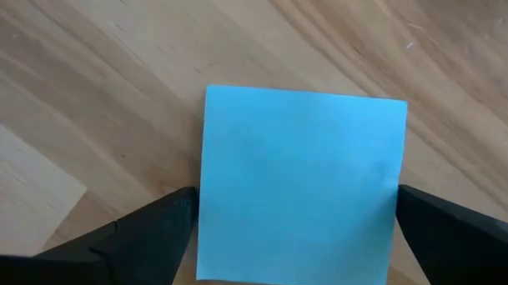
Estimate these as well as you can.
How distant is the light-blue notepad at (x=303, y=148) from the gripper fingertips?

Approx. 21 mm.

